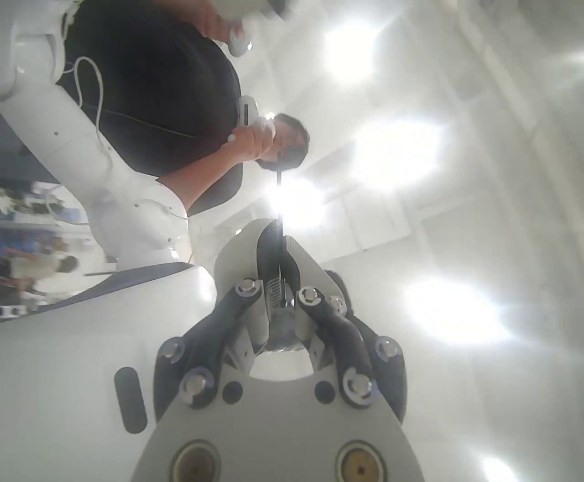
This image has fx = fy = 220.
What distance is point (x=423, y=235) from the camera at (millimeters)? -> 3654 mm
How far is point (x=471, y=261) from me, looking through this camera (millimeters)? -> 3181 mm
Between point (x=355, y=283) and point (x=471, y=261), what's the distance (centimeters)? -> 181 cm
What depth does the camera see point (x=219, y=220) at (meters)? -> 4.64 m
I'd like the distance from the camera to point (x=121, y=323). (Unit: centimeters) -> 24 cm
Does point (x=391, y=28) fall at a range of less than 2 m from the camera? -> no
